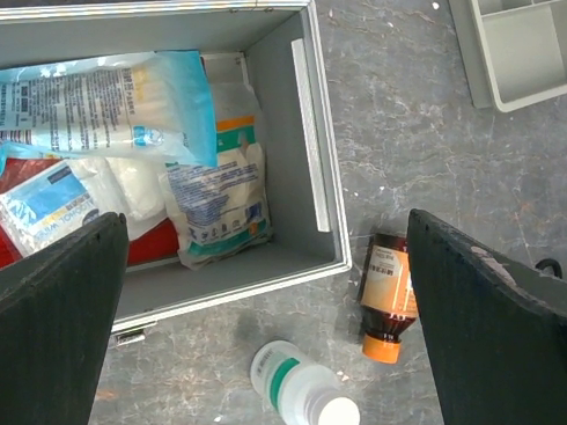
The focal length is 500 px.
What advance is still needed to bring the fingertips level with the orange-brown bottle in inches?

3.1

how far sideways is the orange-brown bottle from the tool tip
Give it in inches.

3.7 to the right

